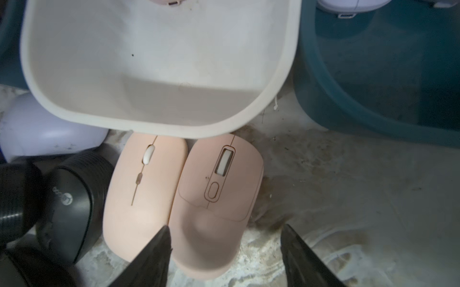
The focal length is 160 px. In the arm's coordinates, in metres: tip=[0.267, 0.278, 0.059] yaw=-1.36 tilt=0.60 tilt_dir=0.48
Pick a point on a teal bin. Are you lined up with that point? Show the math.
Teal bin: at (377, 64)
Where the gripper would land if lowered vertically: (230, 228)
Error right in the image ≈ 0.111 m
Error up in the image ≈ 0.110 m
Image right, in the arm's axes = (cos(yaw), sin(yaw)) = (cos(-1.36), sin(-1.36)) = (0.209, -0.978)
Image up, in the arm's axes = (-sin(yaw), cos(yaw)) = (0.978, 0.209)
Move = error right × image right + error up × image up = 0.111 × (0.209, -0.978) + 0.110 × (0.978, 0.209) = (0.131, -0.086) m
Target = tip + move = (0.267, 0.278) + (0.131, -0.086) = (0.398, 0.192) m
Length of the move = √(0.131² + (-0.086)²) = 0.157 m
Lined up (within 0.02 m)? 0.157 ≥ 0.02, so no
